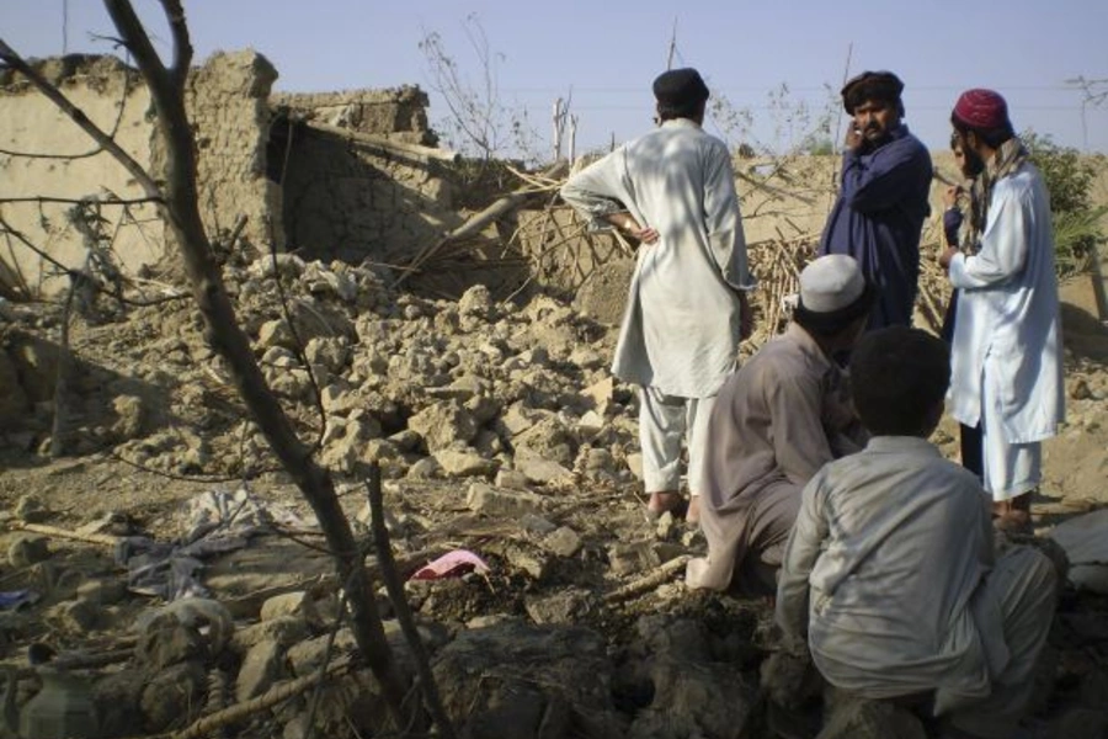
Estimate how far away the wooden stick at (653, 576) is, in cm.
382.2
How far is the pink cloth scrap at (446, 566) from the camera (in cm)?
386.5
